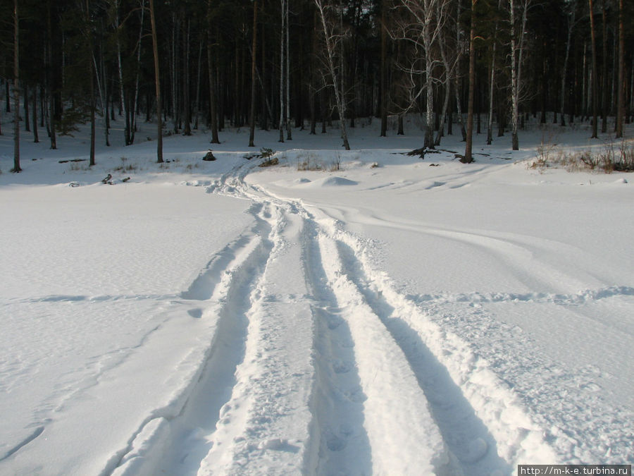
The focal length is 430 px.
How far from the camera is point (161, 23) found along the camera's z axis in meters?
32.0

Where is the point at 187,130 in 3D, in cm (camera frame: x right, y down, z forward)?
(-893, -740, 2958)

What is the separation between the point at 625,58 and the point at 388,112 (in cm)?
1948

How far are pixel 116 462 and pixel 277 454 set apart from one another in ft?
2.19

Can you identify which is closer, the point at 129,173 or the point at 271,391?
the point at 271,391

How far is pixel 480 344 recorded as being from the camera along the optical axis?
2.79 metres

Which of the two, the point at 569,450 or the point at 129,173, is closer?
the point at 569,450

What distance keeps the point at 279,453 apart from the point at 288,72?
1033 inches

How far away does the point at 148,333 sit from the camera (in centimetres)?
311

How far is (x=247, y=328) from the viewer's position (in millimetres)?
3309

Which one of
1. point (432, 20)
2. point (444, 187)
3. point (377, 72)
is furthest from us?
point (377, 72)

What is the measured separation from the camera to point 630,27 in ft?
78.8

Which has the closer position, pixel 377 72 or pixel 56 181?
pixel 56 181

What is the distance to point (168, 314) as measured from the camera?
3.49m

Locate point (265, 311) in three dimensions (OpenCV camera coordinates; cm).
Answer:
(-43, 61, 357)

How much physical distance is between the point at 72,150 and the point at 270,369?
2970cm

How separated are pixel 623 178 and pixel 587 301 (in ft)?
33.6

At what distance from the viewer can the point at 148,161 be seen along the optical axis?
814 inches

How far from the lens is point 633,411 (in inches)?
80.0

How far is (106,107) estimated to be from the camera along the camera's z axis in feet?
92.6

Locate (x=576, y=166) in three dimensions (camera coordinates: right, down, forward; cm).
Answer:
(847, -234, 1405)

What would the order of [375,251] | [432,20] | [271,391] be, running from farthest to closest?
[432,20], [375,251], [271,391]

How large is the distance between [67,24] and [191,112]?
2153 cm
